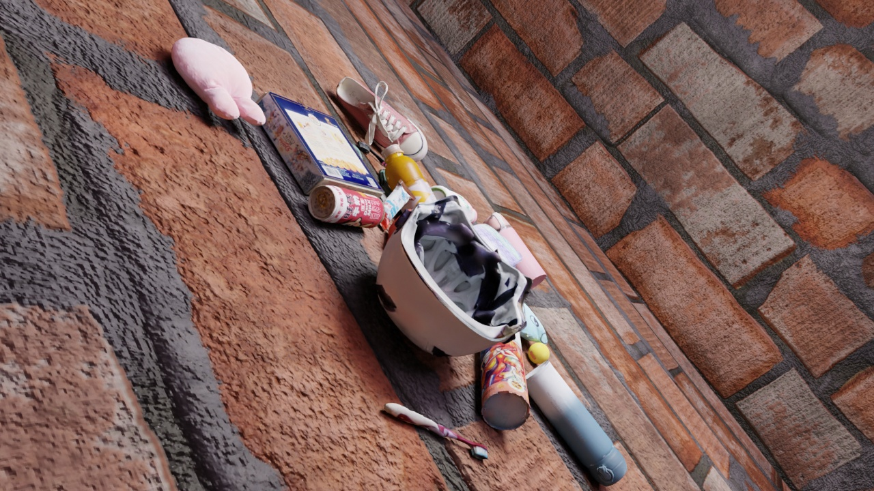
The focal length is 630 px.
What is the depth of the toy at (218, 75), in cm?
88.8
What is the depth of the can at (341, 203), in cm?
94.3
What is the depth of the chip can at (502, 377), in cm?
96.7
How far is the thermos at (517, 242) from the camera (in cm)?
150.6
